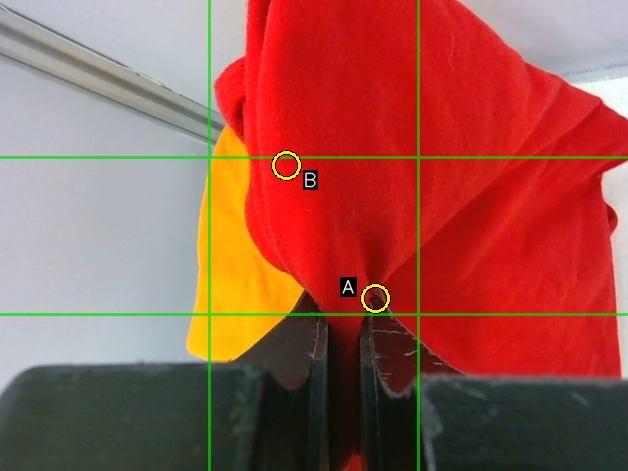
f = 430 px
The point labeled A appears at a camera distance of 12 centimetres.
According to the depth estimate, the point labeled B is 12 centimetres from the camera.
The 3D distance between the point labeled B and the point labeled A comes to 5 centimetres.
